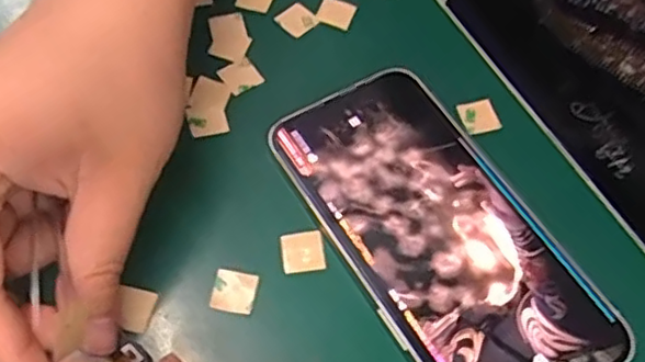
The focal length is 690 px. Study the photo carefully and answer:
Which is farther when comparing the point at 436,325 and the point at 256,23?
the point at 256,23

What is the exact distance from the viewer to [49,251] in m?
0.230

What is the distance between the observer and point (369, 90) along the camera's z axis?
288 mm

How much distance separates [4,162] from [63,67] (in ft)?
0.106

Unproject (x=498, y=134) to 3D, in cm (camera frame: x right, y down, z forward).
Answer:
(7.5, -2.0, 29.1)

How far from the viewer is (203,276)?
0.251 metres

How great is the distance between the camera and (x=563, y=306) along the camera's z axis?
0.798 ft

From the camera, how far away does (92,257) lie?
212 mm

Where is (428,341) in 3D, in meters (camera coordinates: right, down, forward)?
(0.036, 0.055, 0.235)

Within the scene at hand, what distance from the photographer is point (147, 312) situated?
24.3 cm

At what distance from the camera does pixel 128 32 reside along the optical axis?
21.2 centimetres

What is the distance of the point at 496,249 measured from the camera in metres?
0.253

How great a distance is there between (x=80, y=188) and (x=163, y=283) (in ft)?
0.185

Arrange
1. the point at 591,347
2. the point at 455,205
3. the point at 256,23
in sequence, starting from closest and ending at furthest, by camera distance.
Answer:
the point at 591,347 < the point at 455,205 < the point at 256,23

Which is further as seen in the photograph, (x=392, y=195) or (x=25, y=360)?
(x=392, y=195)

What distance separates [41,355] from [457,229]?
14.9 centimetres

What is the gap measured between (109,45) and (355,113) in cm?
10.8

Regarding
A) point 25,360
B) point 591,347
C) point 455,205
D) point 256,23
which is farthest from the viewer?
point 256,23

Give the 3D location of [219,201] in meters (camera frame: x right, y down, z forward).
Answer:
(-0.040, 0.008, 0.268)

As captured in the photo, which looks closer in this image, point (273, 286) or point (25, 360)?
point (25, 360)

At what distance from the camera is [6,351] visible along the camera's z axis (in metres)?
0.199

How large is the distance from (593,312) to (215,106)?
0.546ft

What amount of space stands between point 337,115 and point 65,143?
115 mm
